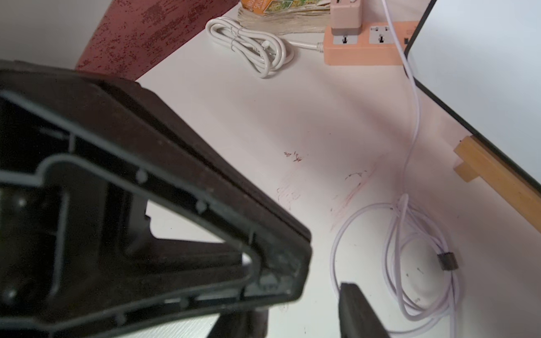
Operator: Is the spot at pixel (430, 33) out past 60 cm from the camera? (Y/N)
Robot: N
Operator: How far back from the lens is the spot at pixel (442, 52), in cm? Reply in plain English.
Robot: I'd say 26.0 cm.
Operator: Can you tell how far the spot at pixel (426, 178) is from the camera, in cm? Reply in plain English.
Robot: The camera is 30.4 cm from the spot at pixel (426, 178).
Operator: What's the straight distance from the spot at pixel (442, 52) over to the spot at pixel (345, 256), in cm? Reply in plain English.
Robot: 21.9 cm
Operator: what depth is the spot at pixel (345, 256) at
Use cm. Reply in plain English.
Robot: 29.5 cm from the camera.
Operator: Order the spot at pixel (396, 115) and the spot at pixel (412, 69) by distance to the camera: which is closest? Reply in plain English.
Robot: The spot at pixel (412, 69), it seems.
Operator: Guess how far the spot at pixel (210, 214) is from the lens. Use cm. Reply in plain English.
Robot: The spot at pixel (210, 214) sits about 7.8 cm away.
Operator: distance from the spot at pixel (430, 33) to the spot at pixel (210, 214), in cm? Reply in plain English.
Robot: ~29.6 cm
